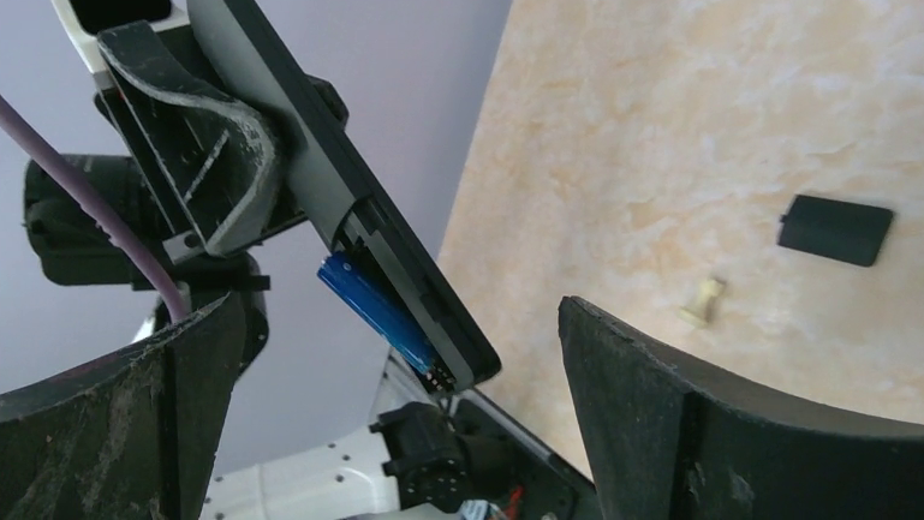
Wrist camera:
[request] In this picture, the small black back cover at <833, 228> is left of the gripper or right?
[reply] In the photo, the small black back cover at <833, 228> is found to the right of the gripper.
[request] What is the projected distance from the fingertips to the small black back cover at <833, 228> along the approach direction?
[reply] The approach-axis offset between the TCP and the small black back cover at <833, 228> is 14.0 cm.
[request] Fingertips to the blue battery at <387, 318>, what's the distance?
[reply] The separation between the fingertips and the blue battery at <387, 318> measures 0.9 cm.
